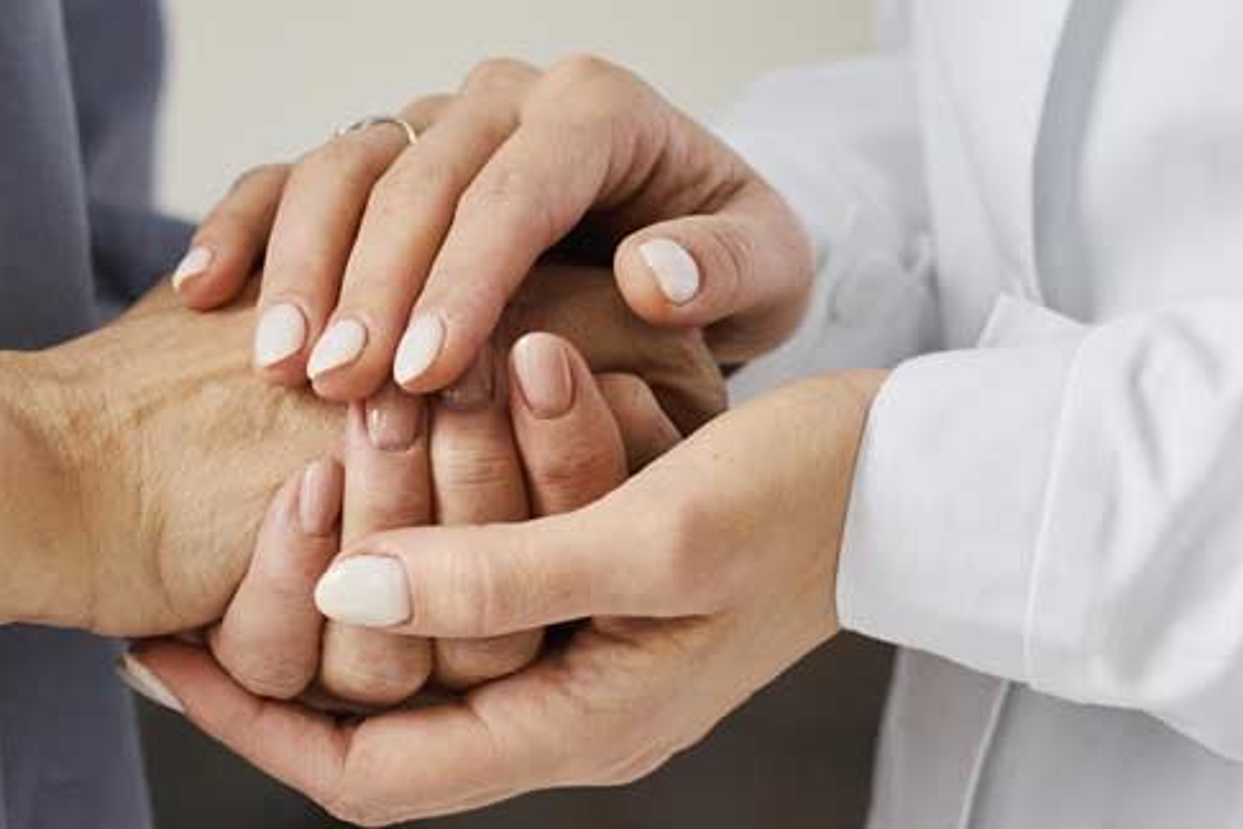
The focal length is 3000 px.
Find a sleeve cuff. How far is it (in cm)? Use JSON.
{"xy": [960, 500], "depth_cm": 65.2}
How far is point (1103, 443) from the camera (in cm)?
64.3
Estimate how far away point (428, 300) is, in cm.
69.2
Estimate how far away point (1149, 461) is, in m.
0.638
